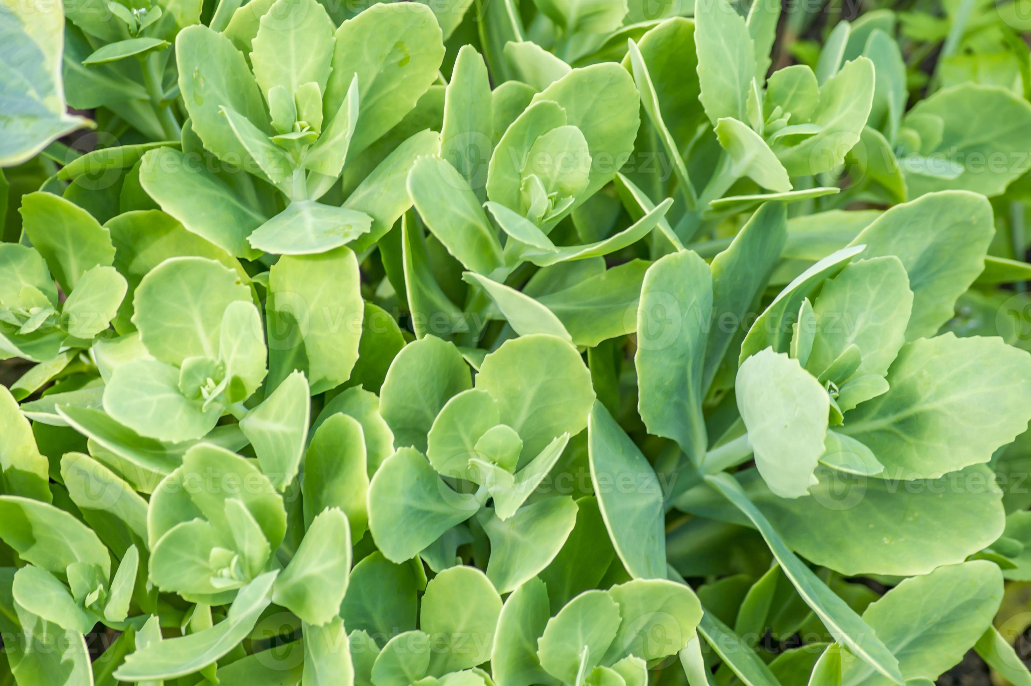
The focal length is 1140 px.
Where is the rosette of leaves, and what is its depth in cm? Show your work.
Pixel: (521, 199)
Edges: (475, 333), (566, 71)
Size in the image = √((566 − 475)² + (333 − 71)²) = 277 px
Real size ≈ 7.3 cm
Depth = focal length × real size / size in the image = 1140 × 7.3 / 277 = 30.0 cm
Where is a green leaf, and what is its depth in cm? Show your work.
Pixel: (891, 509)
Edges: (690, 509), (1002, 521)
Size in the image = √((1002 − 690)² + (521 − 509)²) = 312 px
Real size ≈ 8.6 cm
Depth = focal length × real size / size in the image = 1140 × 8.6 / 312 = 31.4 cm
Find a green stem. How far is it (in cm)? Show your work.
Pixel: (159, 97)
Edges: (146, 56), (173, 139)
Size in the image = √((173 − 146)² + (139 − 56)²) = 87 px
Real size ≈ 2.6 cm
Depth = focal length × real size / size in the image = 1140 × 2.6 / 87 = 34.1 cm
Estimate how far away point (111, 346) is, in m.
0.306
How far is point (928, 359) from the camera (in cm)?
30.6
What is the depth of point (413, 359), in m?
0.281
